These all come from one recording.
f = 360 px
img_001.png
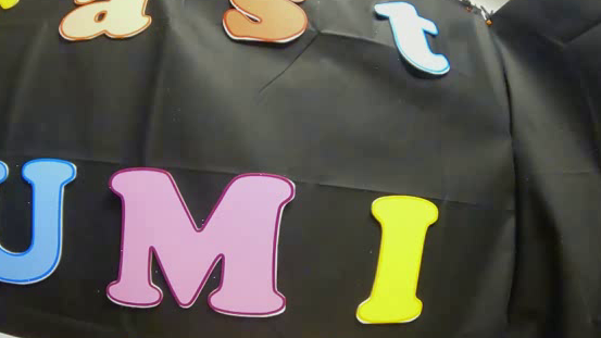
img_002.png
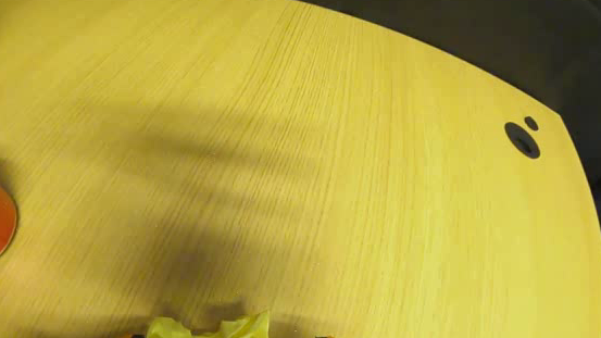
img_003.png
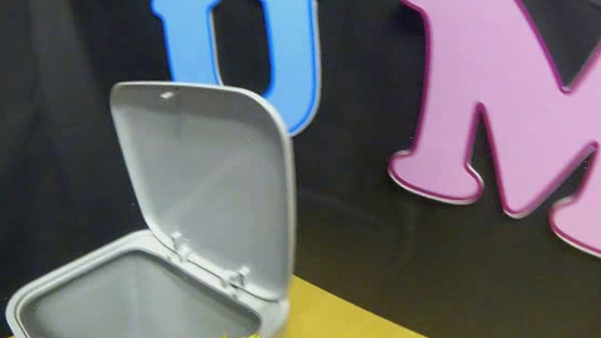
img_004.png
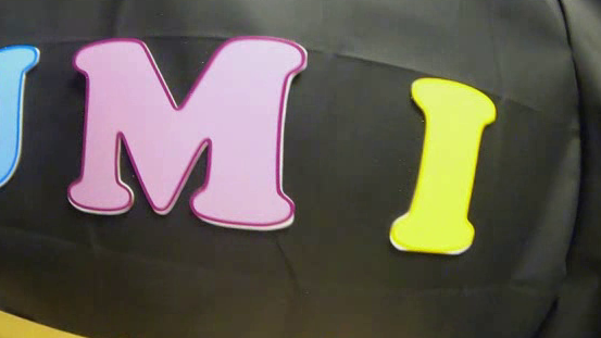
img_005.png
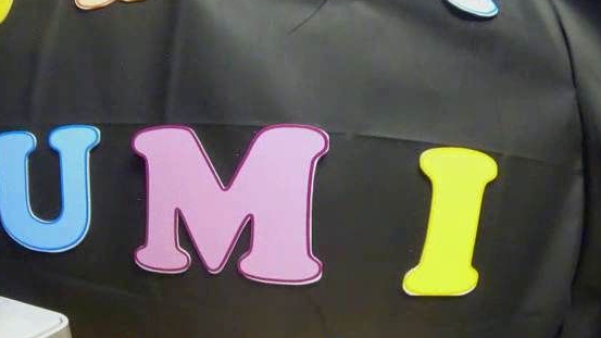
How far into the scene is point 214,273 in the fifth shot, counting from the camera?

Roughly 61.3 centimetres.

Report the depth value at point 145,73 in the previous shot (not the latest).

Roughly 47.0 centimetres.

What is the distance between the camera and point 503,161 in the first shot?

Roughly 88.0 centimetres.

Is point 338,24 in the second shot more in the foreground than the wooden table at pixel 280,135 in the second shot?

No.

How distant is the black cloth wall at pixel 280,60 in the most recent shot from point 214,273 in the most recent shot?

Roughly 48.1 centimetres.

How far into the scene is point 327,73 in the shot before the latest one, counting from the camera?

Roughly 51.1 centimetres.

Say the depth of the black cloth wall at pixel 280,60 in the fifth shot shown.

Roughly 64.5 centimetres.

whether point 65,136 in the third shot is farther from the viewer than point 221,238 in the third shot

Yes.

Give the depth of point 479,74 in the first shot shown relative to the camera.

Roughly 96.0 centimetres.

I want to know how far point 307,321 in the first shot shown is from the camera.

Roughly 66.1 centimetres.

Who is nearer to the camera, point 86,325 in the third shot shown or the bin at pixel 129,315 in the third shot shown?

Point 86,325 in the third shot shown.

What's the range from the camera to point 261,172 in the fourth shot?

Roughly 50.1 centimetres.

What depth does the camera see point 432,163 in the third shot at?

Roughly 41.7 centimetres.

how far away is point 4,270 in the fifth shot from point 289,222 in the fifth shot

Roughly 71.7 centimetres.

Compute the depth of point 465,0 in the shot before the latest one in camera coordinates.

Roughly 56.3 centimetres.

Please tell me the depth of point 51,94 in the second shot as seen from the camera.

Roughly 21.5 centimetres.

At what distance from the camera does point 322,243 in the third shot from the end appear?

Roughly 60.2 centimetres.

